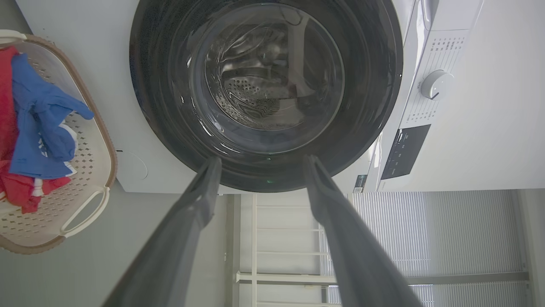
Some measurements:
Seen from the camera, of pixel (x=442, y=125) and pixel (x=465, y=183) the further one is pixel (x=465, y=183).
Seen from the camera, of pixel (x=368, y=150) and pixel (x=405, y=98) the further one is pixel (x=368, y=150).
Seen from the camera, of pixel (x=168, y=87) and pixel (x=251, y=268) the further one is pixel (x=251, y=268).
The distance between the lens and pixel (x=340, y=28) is 34.8 cm.
